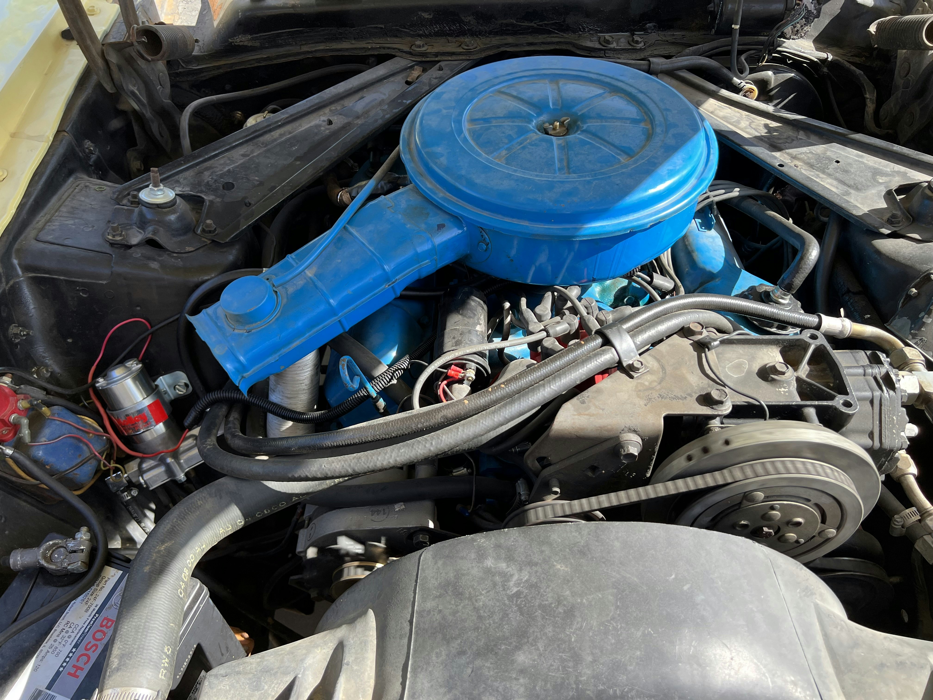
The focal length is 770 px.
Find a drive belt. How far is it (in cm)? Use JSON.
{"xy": [677, 487], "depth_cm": 79.6}
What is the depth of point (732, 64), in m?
1.22
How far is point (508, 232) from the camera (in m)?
0.86
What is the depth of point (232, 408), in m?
0.92
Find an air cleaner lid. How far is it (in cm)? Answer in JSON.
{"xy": [562, 160], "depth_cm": 91.4}
